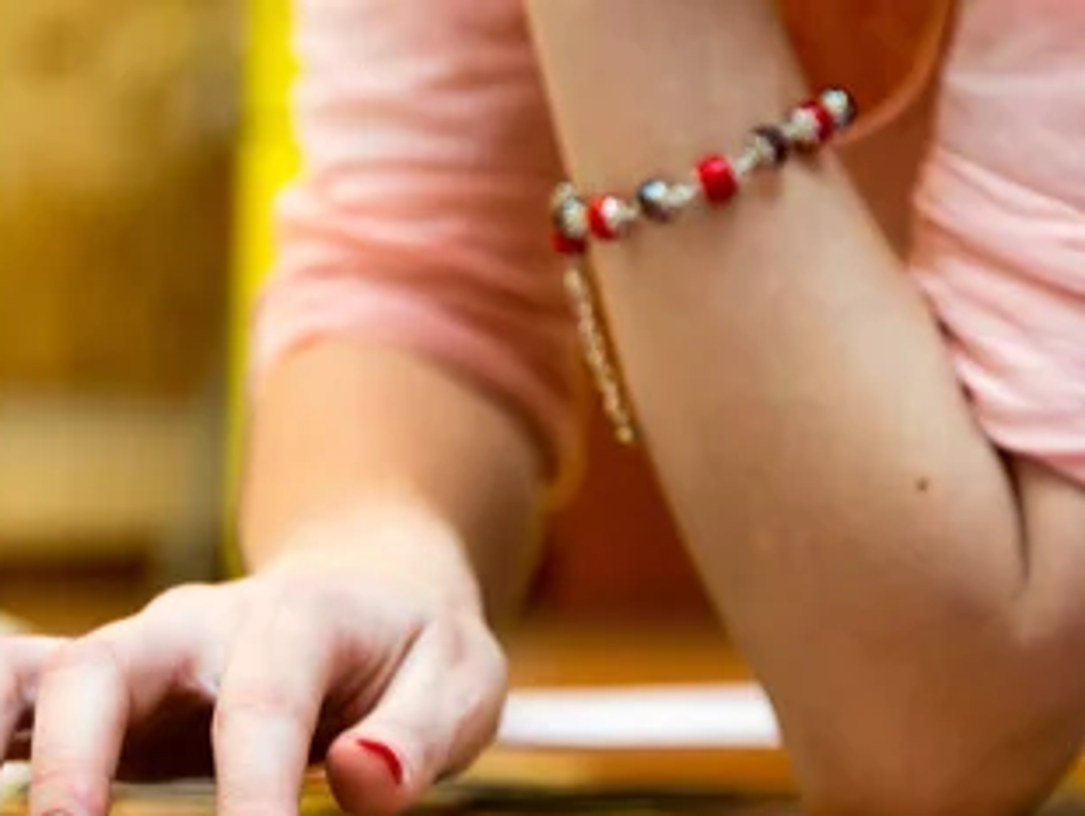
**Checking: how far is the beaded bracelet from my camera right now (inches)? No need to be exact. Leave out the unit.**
37

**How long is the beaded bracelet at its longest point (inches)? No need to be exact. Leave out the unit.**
3

